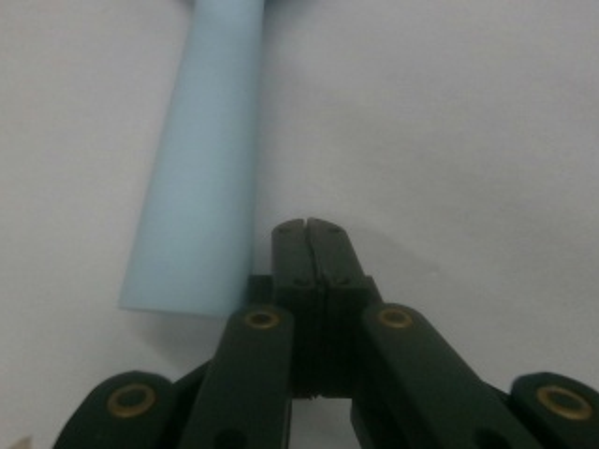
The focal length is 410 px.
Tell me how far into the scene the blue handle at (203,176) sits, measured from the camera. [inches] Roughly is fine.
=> 4 inches
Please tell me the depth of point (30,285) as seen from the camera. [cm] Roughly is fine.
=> 11 centimeters
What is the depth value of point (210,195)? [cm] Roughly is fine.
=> 9 centimeters
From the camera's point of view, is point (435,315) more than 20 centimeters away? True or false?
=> False
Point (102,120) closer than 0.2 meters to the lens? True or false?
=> True
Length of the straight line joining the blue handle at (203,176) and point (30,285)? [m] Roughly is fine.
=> 0.07 meters
